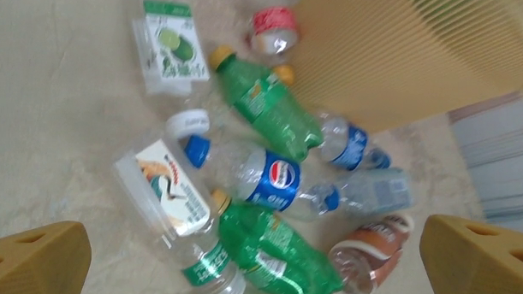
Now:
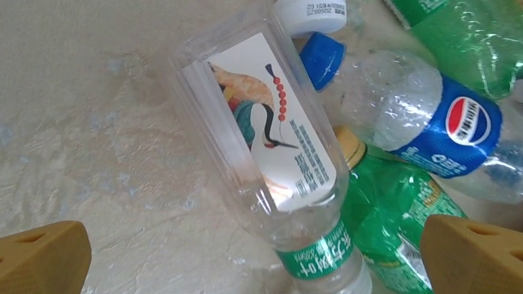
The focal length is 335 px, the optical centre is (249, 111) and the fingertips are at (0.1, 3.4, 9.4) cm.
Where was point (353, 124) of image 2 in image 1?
[223, 186]
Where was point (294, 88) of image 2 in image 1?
[181, 166]
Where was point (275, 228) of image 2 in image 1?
[178, 248]
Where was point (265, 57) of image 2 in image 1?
[164, 151]
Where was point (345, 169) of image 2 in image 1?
[216, 210]
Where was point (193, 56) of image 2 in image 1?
[122, 155]
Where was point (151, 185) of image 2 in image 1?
[94, 244]
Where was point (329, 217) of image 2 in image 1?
[210, 240]
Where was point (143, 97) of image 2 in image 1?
[86, 186]
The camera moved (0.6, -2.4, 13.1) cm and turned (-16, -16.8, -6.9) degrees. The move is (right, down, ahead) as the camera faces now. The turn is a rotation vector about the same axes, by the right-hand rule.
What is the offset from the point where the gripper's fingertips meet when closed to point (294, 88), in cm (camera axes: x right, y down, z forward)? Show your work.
Same point in image 1: (181, 166)
Lens distortion: small
Without the rotation = (181, 166) rotated by (16, 16.8, 6.9) degrees = (280, 69)
Disparity in y = 69 − 88 = -19 px
Pixels from centre = 69 − 111 = -42 px
Depth = (focal length × move down − pixels from centre × move ahead) / disparity = (335 × (-2.4) − (-42) × 13.1) / (-19) = (-804 − (-550.2)) / (-19) = -253.8 / (-19) = 13.4 cm
Right of the camera = (x − centre x) × depth / focal length = (294 − 249) × 13.4 / 335 = 1.8 cm
Down from the camera = (y − centre y) × depth / focal length = (88 − 111) × 13.4 / 335 = -0.9 cm
Offset = (right, down, depth) − fingertips = (1.8, -0.9, 13.4) − (0.1, 3.4, 9.4) = (1.7, -4.3, 4.0) cm
Is that point where the fingertips would close? no
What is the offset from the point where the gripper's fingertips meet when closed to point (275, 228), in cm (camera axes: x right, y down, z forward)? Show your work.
Same point in image 1: (178, 248)
Lens distortion: small
Without the rotation = (178, 248) rotated by (16, 16.8, 6.9) degrees = (270, 143)
Disparity in y = 143 − 228 = -85 px
Pixels from centre = 143 − 111 = 32 px
Depth = (focal length × move down − pixels from centre × move ahead) / disparity = (335 × (-2.4) − 32 × 13.1) / (-85) = (-804 − 419.2) / (-85) = -1223.2 / (-85) = 14.4 cm
Right of the camera = (x − centre x) × depth / focal length = (275 − 249) × 14.4 / 335 = 1.1 cm
Down from the camera = (y − centre y) × depth / focal length = (228 − 111) × 14.4 / 335 = 5.0 cm
Offset = (right, down, depth) − fingertips = (1.1, 5.0, 14.4) − (0.1, 3.4, 9.4) = (1.0, 1.6, 5.0) cm
Is that point where the fingertips would close? no
